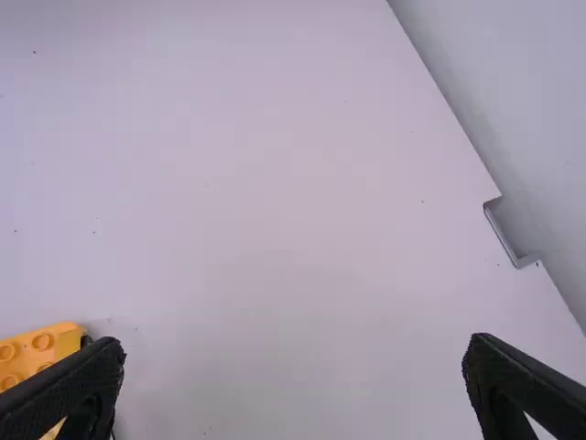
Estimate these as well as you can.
- excess range of the spot at pixel (18, 269) relative to the spot at pixel (508, 401) (cm): 14.0
- depth to the spot at pixel (333, 331) (cm): 25.5
- range the spot at pixel (18, 269) to the spot at pixel (475, 235) (cm): 34.5
- distant one of the spot at pixel (475, 235), the spot at pixel (243, 300): spot at pixel (475, 235)
- viewer distance to the spot at pixel (343, 423) (cm): 23.5
